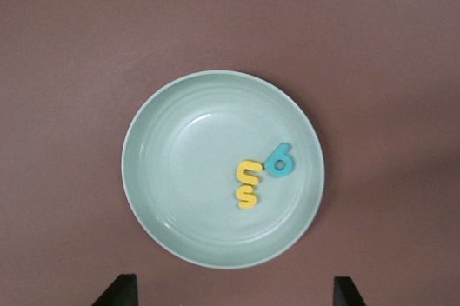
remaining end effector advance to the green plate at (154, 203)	7.5 inches
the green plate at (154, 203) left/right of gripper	left
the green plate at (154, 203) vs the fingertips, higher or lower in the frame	higher
